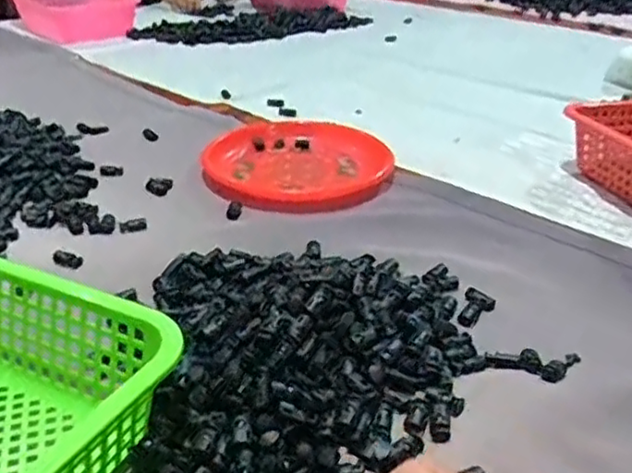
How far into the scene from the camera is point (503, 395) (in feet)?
1.55

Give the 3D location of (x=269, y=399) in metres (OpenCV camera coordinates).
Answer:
(-0.029, 0.103, 0.428)

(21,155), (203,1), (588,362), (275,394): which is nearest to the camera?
(275,394)

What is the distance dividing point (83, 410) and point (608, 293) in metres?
0.46

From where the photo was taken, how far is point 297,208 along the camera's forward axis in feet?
2.48

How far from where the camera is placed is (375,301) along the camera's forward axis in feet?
1.75

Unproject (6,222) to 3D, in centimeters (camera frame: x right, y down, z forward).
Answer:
(-32.1, -1.5, 70.3)

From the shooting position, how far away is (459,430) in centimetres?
44.6

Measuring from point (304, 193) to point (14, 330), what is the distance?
1.248ft

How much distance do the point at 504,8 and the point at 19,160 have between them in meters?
2.09

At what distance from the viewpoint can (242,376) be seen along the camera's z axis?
0.44 meters

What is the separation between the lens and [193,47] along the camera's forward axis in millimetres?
1570

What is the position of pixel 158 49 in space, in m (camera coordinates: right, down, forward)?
(-0.377, -0.448, 1.620)

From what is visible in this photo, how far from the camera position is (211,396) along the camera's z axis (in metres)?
0.43

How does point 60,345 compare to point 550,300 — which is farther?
point 550,300

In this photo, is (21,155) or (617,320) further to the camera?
(21,155)

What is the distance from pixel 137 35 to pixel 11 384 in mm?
1325

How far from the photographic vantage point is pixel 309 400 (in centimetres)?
43.5

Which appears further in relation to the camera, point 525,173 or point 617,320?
point 525,173

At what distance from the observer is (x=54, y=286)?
17.82 inches

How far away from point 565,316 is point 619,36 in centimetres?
181.9

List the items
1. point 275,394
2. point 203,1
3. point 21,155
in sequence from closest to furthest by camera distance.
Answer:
point 275,394
point 21,155
point 203,1

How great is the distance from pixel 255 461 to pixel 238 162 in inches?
20.52
